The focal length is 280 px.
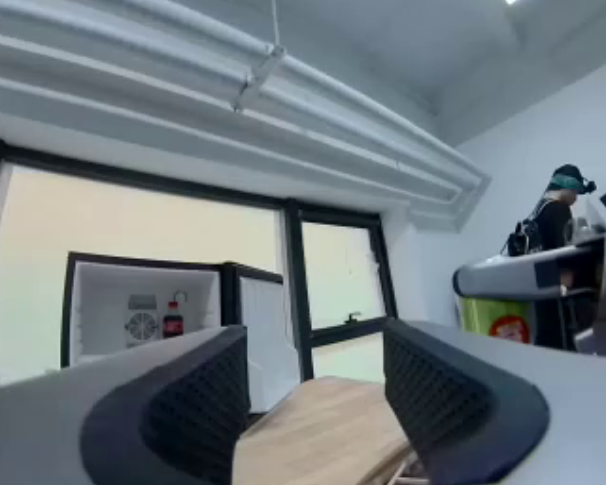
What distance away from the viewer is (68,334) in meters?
0.555

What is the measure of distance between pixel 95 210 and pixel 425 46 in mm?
2932

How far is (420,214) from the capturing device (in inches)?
93.47

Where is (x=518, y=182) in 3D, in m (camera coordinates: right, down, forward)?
(2.004, -0.473, 2.232)

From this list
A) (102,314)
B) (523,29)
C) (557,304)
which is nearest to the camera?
(557,304)

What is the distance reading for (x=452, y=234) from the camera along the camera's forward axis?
8.764ft

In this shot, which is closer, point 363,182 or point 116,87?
point 116,87

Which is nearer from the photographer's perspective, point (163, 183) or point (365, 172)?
point (163, 183)

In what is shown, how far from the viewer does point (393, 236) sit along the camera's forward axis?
227.6cm

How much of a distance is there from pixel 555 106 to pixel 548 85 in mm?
233

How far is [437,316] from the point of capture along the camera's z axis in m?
2.172

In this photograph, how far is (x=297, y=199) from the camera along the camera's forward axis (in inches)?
73.77

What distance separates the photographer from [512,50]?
210.6 centimetres

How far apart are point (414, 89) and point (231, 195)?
2.469 metres

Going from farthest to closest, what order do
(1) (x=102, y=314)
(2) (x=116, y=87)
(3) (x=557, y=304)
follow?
(2) (x=116, y=87), (1) (x=102, y=314), (3) (x=557, y=304)

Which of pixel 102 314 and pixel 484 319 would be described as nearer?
pixel 484 319

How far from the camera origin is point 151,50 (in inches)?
32.88

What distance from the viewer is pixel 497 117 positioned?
2.348 metres

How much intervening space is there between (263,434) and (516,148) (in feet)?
9.637

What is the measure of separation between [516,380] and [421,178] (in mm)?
2470

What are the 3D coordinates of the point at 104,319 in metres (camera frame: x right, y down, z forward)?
(-0.582, 0.254, 0.766)

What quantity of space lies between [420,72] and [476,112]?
0.754 m

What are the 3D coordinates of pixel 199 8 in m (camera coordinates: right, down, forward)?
(-0.643, -1.365, 1.273)
